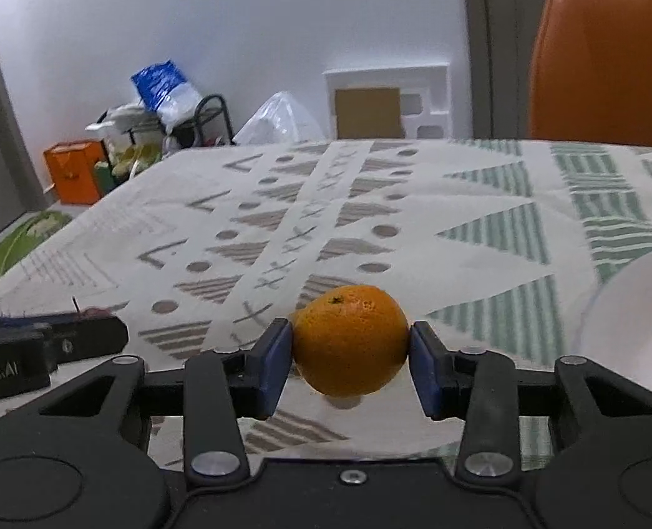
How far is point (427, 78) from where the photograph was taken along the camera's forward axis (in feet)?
5.021

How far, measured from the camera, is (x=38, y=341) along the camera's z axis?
0.138m

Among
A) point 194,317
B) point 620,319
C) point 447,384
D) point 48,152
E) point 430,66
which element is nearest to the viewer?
point 447,384

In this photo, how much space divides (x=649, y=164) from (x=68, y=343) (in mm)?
449

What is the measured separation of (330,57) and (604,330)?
1.661 m

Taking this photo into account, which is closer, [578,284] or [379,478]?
[379,478]

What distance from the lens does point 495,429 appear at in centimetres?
6.7

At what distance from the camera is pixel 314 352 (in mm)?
127

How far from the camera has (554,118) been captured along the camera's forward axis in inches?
21.02

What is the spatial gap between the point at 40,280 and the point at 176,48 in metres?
1.782

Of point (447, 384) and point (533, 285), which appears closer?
point (447, 384)

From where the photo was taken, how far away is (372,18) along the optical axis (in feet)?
4.878

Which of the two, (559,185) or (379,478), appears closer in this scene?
(379,478)

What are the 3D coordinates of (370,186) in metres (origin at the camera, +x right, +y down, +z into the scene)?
(0.037, -0.065, 0.387)

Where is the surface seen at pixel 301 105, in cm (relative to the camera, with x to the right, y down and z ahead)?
(-10.3, -62.7, 177.1)

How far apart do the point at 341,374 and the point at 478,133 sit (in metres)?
1.654

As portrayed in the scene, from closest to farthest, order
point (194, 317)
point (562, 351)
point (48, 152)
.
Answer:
point (562, 351)
point (194, 317)
point (48, 152)

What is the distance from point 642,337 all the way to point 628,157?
259 mm

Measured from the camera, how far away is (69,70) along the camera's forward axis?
2055 mm

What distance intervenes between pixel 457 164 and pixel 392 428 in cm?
27.1

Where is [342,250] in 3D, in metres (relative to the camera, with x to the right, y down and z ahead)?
(0.011, -0.009, 0.315)

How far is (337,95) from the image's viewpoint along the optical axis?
1.648 m

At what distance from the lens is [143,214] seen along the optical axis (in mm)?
433
